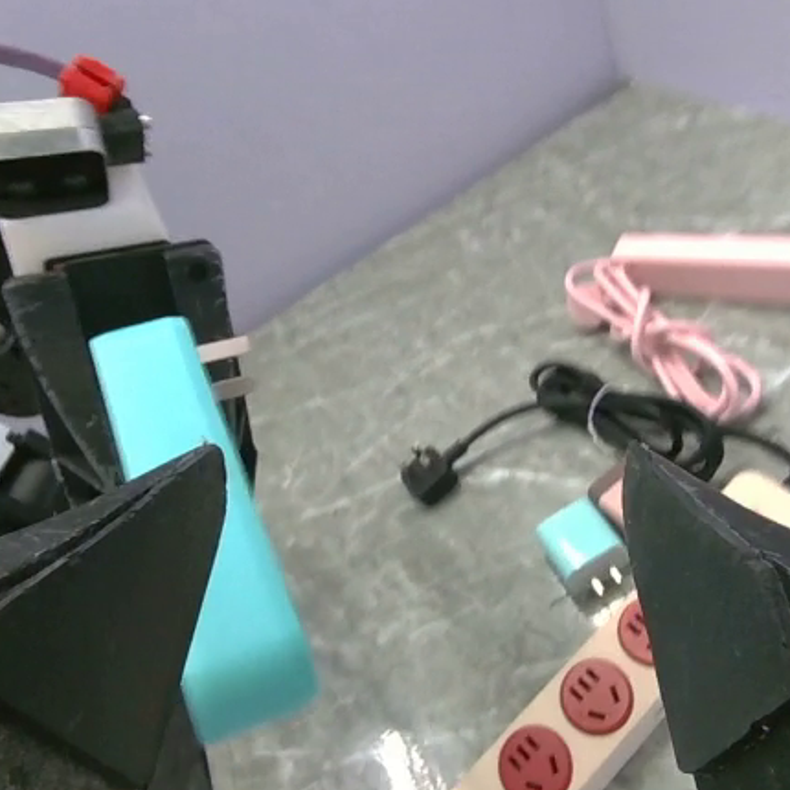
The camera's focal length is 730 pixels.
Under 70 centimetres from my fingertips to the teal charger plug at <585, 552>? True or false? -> true
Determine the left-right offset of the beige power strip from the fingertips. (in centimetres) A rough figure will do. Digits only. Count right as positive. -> 6
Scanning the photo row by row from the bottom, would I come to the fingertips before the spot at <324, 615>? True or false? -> false
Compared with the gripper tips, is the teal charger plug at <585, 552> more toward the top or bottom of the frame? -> bottom
